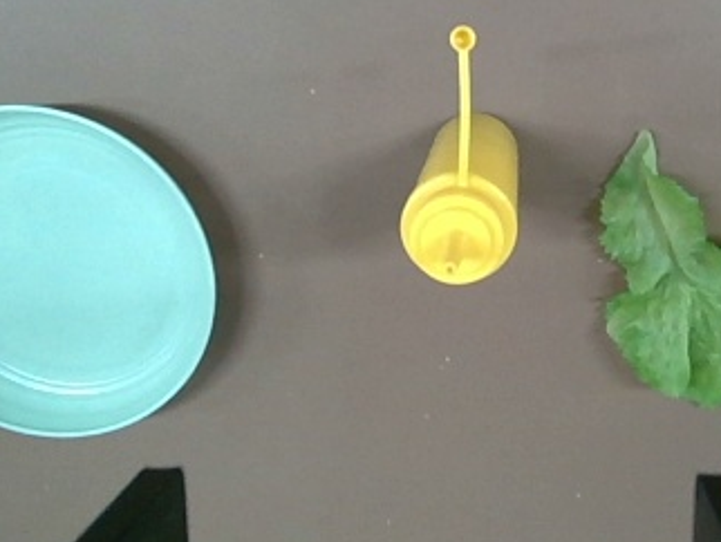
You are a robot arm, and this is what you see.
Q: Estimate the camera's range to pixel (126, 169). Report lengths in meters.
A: Estimated at 0.506 meters.
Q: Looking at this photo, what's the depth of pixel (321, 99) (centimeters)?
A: That's 48.2 centimeters.
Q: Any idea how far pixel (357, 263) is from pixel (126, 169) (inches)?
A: Just about 5.4 inches.
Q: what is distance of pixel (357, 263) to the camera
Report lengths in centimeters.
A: Around 51.3 centimeters.
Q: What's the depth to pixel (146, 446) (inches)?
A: Roughly 22.8 inches from the viewpoint.
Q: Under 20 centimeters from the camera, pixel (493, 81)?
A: no
